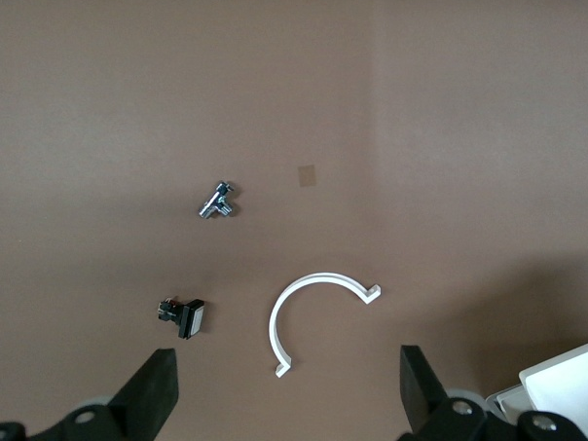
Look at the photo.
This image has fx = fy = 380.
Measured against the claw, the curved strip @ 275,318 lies left.
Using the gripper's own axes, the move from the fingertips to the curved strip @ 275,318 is 4.7 cm left, 12.7 cm down and 37.5 cm forward.
